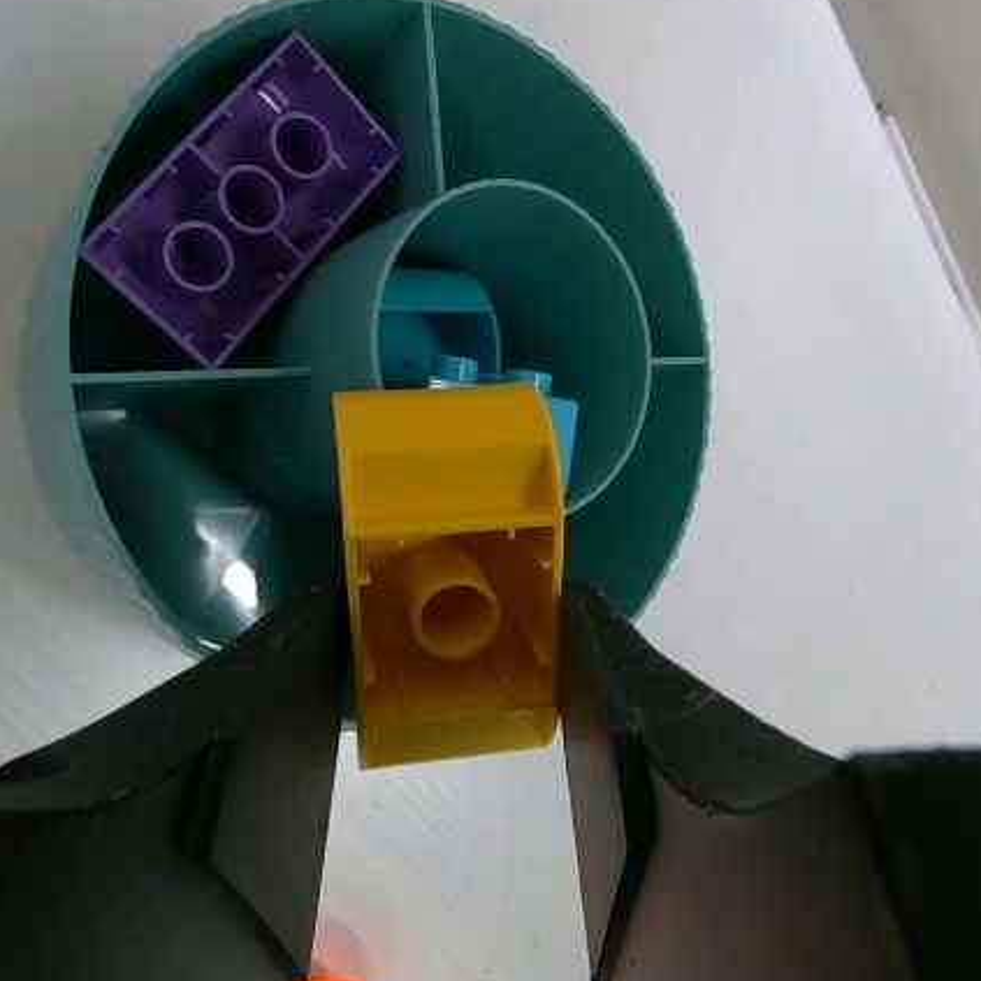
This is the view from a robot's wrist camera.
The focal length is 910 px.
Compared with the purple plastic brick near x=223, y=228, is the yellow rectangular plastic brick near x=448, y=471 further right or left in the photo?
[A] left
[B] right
[B] right
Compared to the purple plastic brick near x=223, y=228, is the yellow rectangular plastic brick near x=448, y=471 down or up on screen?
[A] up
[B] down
[B] down
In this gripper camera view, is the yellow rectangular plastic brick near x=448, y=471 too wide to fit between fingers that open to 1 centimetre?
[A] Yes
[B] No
[A] Yes
